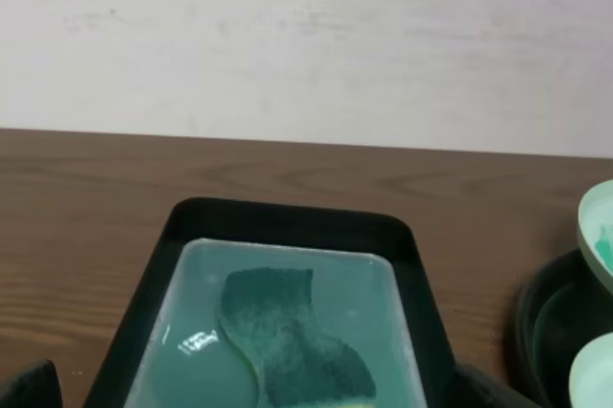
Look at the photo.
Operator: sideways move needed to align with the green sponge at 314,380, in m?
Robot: 0.038 m to the right
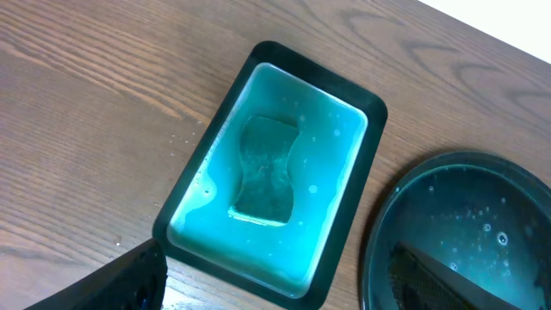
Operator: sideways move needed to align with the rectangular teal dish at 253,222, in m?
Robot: 0.027 m to the left
